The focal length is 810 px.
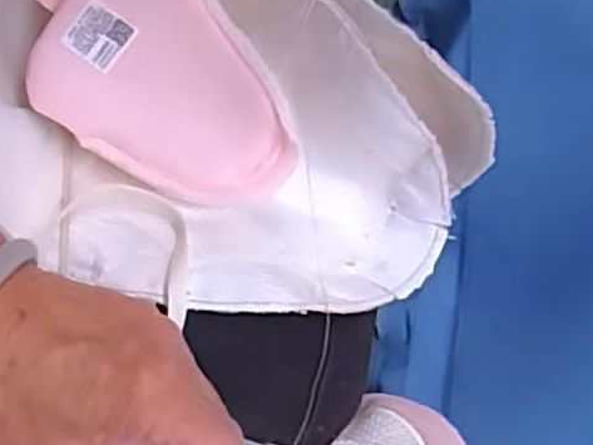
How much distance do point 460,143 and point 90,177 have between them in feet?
0.537

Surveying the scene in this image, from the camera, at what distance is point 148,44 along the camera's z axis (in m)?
0.349

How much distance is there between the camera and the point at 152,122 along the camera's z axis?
0.355m

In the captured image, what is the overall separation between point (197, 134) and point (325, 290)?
0.088 meters

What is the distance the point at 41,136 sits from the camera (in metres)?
0.356

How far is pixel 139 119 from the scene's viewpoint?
35.5 cm

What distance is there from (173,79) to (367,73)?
0.087m

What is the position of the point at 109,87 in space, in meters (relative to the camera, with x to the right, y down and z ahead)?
(-0.084, -0.061, 0.350)

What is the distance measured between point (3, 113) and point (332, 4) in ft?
0.494

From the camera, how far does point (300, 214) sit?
37.1cm

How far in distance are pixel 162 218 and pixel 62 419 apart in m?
0.118

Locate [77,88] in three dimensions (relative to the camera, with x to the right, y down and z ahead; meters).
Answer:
(-0.098, -0.060, 0.348)

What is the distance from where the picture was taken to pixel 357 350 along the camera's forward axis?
38.1 centimetres

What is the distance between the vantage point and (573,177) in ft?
1.898

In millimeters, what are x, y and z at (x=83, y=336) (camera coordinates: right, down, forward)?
(-72, 38, 267)

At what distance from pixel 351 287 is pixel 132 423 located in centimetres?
12.6

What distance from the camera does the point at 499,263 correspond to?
59.5cm

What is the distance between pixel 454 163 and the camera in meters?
0.364
